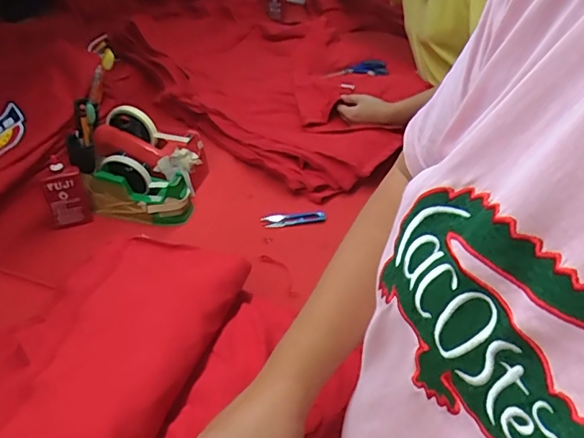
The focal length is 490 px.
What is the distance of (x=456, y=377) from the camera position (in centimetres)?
23.9

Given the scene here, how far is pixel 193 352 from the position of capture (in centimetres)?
51.6

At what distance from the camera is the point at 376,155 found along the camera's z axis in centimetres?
90.7

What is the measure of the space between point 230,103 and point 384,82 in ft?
1.171

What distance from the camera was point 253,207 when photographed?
838 mm

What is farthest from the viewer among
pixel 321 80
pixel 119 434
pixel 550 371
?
pixel 321 80

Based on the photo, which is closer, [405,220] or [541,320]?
[541,320]

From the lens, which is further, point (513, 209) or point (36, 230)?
point (36, 230)

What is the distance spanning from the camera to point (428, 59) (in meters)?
1.061

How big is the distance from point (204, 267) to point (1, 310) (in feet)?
0.919

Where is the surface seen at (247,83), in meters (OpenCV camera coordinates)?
(-0.098, -0.296, 1.085)

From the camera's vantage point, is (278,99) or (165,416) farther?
(278,99)

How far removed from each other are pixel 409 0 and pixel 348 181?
0.552 metres

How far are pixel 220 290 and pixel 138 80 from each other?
669 mm

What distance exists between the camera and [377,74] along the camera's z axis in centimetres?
115.1

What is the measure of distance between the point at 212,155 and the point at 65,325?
1.512 feet

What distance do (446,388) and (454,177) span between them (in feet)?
0.353

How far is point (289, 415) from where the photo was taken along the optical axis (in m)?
0.395

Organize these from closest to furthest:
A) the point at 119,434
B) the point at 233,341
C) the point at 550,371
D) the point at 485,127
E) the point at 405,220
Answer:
the point at 550,371
the point at 485,127
the point at 405,220
the point at 119,434
the point at 233,341

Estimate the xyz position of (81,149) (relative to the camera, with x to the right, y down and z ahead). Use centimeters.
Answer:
(-31.9, -10.5, 74.9)

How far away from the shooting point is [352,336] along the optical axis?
424 mm

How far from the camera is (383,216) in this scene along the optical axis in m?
0.457

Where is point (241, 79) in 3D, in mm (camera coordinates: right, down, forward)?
(-111, -307, 1091)
